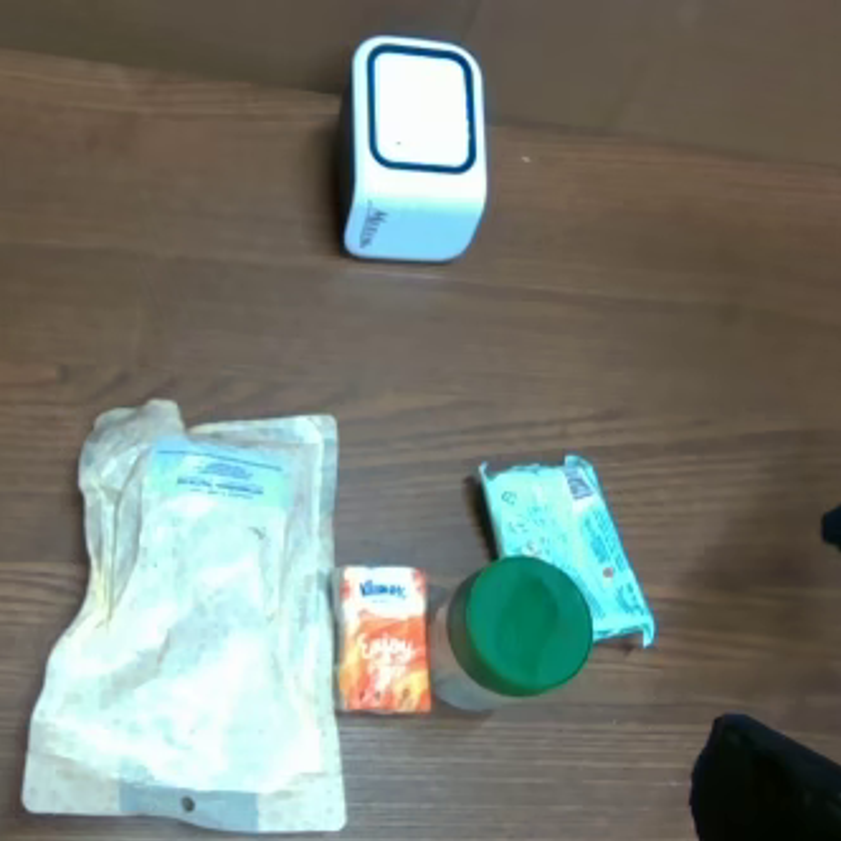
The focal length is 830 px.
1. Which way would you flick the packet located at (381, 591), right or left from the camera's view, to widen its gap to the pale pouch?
right
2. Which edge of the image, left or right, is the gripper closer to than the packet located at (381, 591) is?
left
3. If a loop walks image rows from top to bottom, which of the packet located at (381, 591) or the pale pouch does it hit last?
the pale pouch
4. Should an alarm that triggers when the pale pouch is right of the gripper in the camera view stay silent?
yes
